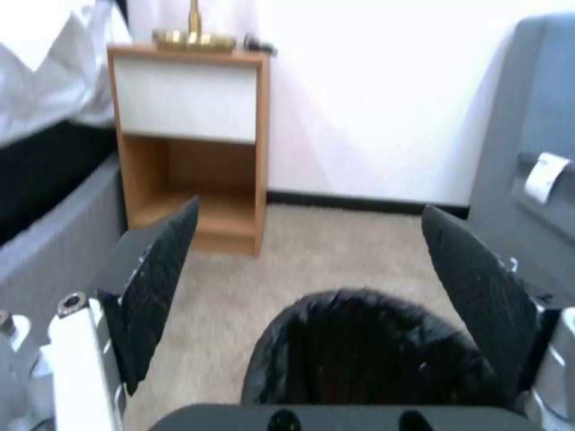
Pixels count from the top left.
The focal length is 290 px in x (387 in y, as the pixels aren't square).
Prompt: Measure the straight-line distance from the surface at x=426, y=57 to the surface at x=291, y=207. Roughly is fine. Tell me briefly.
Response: Approximately 25 inches.

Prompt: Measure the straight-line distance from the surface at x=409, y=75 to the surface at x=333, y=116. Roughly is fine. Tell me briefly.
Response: Approximately 11 inches.

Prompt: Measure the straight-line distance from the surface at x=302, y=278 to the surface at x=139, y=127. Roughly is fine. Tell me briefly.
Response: Approximately 22 inches.

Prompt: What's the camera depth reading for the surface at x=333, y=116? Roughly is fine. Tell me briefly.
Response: Depth: 43 inches.

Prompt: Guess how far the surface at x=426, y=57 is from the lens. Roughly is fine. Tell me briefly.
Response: Somewhere near 40 inches.

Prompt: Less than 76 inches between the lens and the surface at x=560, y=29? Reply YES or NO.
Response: YES.

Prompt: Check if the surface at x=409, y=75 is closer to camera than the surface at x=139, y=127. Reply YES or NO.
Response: NO.

